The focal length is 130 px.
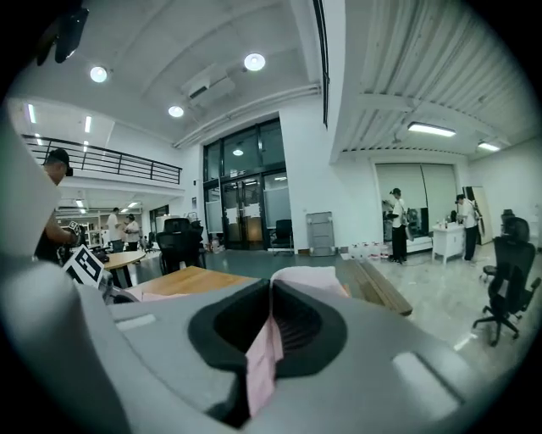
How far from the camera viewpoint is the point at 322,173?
318.7 cm

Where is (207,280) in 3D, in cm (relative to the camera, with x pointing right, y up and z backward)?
(-35.5, -35.1, -61.4)

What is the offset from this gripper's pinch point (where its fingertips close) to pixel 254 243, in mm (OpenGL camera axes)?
(-584, -852, -4139)

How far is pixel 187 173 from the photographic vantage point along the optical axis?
4802mm

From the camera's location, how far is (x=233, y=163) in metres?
4.510

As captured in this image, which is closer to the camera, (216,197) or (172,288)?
(172,288)

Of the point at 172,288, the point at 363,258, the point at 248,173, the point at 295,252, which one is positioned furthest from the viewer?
the point at 248,173

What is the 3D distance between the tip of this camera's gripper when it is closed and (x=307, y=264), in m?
2.934

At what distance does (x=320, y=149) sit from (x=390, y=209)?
252.4 cm

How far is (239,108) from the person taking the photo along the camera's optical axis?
340.0 centimetres

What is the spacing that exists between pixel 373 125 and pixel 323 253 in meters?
3.038

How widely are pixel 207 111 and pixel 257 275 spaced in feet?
19.800

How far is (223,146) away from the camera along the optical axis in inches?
182.05

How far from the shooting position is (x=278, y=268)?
2.712 meters

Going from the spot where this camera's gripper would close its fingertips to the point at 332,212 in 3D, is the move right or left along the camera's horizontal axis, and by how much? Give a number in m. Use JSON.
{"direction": "right", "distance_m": 1.568}

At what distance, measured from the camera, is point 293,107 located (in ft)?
10.838

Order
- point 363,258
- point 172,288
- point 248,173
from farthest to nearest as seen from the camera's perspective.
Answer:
point 248,173 > point 363,258 > point 172,288

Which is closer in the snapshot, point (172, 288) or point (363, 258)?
point (172, 288)

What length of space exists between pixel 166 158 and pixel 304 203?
5.846m

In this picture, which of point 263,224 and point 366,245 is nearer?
point 366,245

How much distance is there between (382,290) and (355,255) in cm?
148.9

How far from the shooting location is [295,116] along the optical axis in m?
3.306

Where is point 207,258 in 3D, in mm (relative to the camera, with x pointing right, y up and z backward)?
(-2039, -1294, -3667)

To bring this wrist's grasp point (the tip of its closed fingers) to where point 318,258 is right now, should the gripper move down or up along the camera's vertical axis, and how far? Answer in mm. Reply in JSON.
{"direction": "down", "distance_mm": 967}

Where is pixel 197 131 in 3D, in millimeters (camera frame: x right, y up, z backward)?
(-2934, 3369, -4084)

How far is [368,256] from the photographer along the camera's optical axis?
8.663ft

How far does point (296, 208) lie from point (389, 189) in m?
2.677
